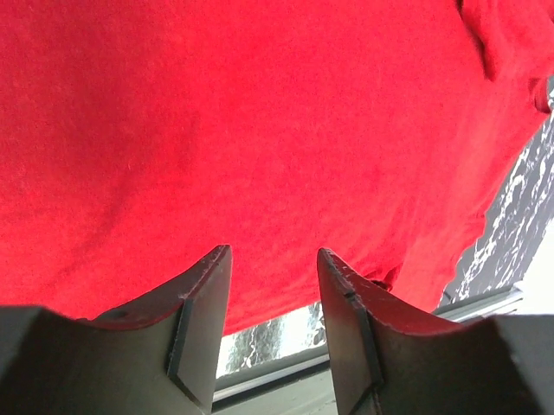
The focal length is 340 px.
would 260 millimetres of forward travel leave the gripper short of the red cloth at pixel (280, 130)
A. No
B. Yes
A. No
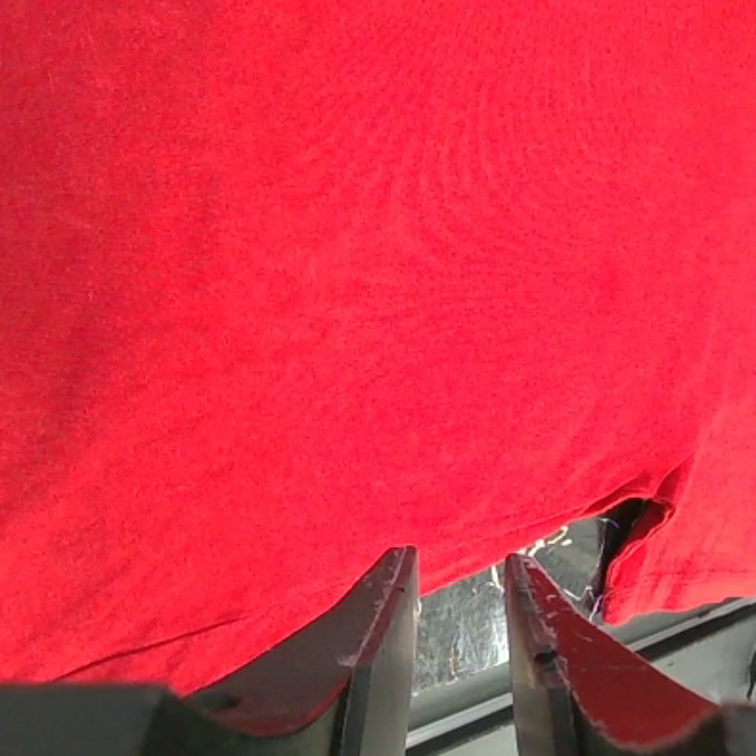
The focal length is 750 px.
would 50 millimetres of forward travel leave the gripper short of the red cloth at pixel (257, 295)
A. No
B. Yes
B. Yes
